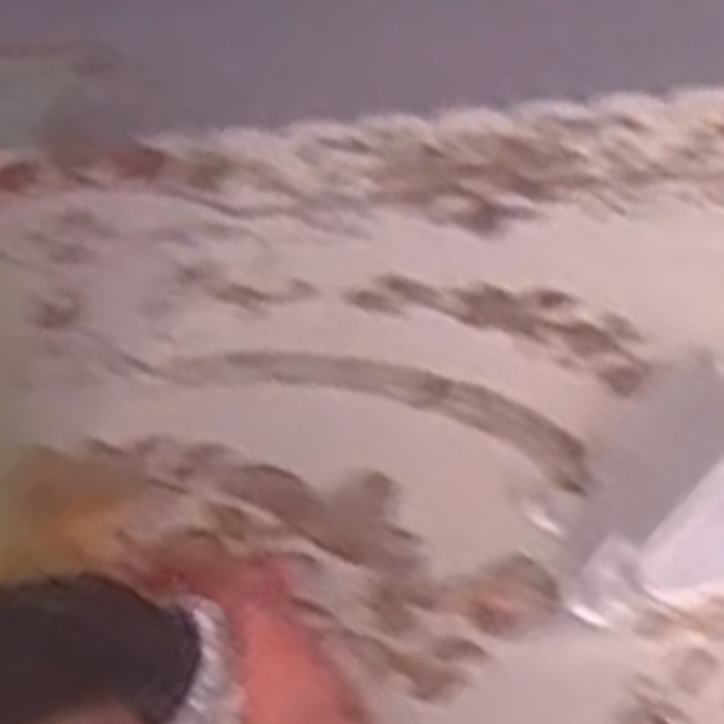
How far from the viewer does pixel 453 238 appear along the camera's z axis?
2.964 feet

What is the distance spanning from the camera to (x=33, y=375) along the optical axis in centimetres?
83.4

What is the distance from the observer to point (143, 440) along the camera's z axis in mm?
782

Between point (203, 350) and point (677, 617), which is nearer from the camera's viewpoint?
point (677, 617)

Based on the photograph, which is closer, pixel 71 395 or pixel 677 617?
pixel 677 617

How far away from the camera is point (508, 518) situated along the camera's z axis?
2.345ft

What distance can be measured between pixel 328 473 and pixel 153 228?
21.8 cm

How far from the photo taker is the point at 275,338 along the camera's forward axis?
85.1cm

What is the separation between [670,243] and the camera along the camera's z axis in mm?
884

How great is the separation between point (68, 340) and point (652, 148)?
31.9 cm

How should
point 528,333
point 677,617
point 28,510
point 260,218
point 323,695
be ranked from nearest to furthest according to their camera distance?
point 323,695 < point 677,617 < point 28,510 < point 528,333 < point 260,218

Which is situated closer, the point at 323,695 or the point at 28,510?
the point at 323,695

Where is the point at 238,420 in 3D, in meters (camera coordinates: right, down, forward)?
(-0.054, 0.025, 0.792)

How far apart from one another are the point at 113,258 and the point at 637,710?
1.258 ft

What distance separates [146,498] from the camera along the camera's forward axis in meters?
0.75

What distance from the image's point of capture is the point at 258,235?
92.2 centimetres

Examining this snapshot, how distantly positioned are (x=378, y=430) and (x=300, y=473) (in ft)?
0.14

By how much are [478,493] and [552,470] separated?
0.101 ft

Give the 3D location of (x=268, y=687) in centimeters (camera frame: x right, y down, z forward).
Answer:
(-2.4, 8.3, 46.2)

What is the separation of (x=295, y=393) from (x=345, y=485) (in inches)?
2.72

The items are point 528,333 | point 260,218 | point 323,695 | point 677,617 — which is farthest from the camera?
point 260,218

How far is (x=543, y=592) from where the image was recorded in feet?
2.24

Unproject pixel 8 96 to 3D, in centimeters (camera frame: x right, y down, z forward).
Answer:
(-32.9, -24.7, 169.9)
